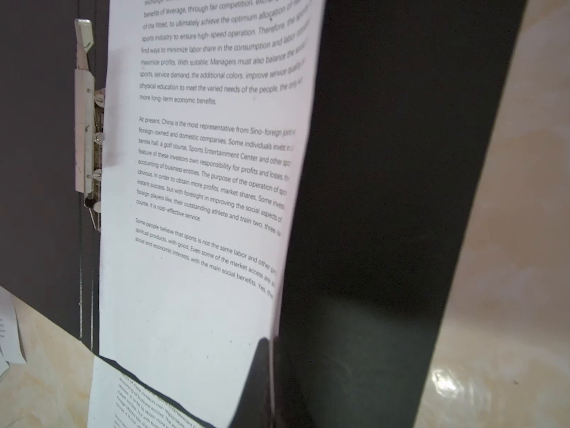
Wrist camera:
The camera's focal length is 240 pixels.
**Along the viewing direction, how far away is the spot at pixel (x=307, y=229)? Use millimeters.**
Approx. 121 mm

**In this picture, how far from the camera is the spot at pixel (x=83, y=188)? Use millimeters.**
Approx. 145 mm

**So which is further, the spot at pixel (x=49, y=158) or the spot at pixel (x=517, y=166)?**
The spot at pixel (x=49, y=158)

**For this photo, is the spot at pixel (x=478, y=305) or the spot at pixel (x=186, y=114) closer to the camera?**
The spot at pixel (x=478, y=305)

**I'd like to know the distance between the spot at pixel (x=478, y=305) and the spot at pixel (x=186, y=114). Use millimeters.**
Approx. 166 mm

**Length of the straight line joining the spot at pixel (x=49, y=158) and the spot at pixel (x=83, y=188)? Use millimeters.**
Approx. 93 mm

**What distance separates the spot at pixel (x=407, y=348) from the camera? Use millimeters.**
Approx. 111 mm

